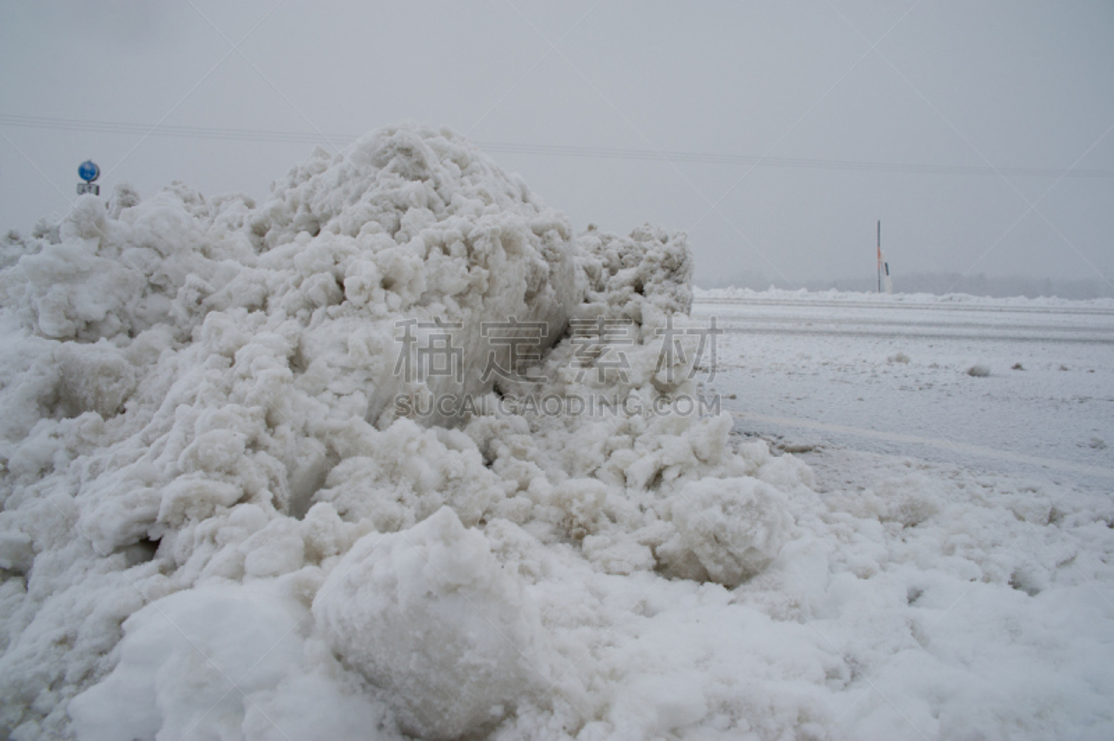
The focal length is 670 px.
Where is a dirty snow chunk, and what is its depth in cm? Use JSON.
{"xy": [726, 529], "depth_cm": 146.0}
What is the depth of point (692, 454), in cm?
187.8
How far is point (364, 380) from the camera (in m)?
1.70
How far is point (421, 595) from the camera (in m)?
1.03
